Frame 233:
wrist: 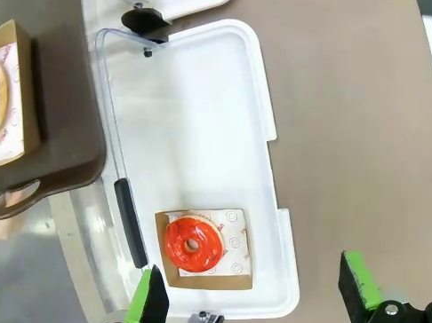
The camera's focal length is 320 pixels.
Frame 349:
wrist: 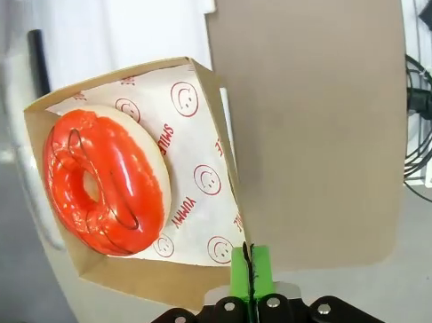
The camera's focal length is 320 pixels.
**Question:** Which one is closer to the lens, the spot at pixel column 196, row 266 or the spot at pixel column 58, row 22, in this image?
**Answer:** the spot at pixel column 196, row 266

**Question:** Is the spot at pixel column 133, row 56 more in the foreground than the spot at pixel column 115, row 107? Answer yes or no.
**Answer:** no

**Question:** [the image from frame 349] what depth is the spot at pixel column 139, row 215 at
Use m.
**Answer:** 0.161 meters

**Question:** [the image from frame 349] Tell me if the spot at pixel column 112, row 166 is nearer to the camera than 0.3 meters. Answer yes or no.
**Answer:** yes

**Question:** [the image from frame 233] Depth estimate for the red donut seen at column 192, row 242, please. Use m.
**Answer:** 0.463 meters

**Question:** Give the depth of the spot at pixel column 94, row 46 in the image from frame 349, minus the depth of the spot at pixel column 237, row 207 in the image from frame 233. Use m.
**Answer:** -0.062 meters

